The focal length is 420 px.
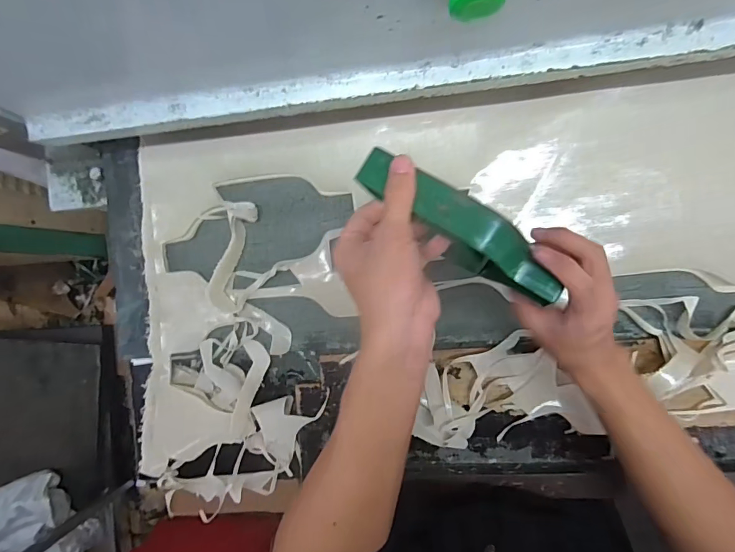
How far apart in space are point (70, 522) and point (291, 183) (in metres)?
1.783

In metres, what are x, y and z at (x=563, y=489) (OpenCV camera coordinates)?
(0.223, 0.242, 0.476)

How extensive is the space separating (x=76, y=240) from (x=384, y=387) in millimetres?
1528

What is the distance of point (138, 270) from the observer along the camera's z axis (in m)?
0.575

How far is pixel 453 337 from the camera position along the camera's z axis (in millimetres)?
514

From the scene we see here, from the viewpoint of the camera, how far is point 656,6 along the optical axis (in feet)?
1.351

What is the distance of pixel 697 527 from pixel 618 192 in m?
0.335

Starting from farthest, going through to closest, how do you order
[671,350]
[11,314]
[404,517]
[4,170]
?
[11,314], [4,170], [671,350], [404,517]

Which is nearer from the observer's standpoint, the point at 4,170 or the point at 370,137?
the point at 370,137

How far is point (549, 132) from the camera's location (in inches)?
19.20

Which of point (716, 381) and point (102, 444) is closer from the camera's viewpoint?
point (716, 381)

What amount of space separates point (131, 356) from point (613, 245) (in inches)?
25.25

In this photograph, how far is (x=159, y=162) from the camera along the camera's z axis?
1.780 feet

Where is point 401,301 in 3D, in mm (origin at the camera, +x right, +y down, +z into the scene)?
(24, 19, 300)

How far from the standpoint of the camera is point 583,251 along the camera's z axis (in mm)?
329

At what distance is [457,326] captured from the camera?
1.685 feet

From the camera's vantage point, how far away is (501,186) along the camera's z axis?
49.9 cm

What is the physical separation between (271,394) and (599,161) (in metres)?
0.506

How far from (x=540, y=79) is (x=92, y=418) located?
1.942 meters

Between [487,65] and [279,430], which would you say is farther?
[279,430]

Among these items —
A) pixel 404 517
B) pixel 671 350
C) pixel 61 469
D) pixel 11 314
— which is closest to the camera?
pixel 404 517

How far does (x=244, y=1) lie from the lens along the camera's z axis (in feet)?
1.706

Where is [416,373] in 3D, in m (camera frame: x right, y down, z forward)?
(0.037, 0.074, 0.319)
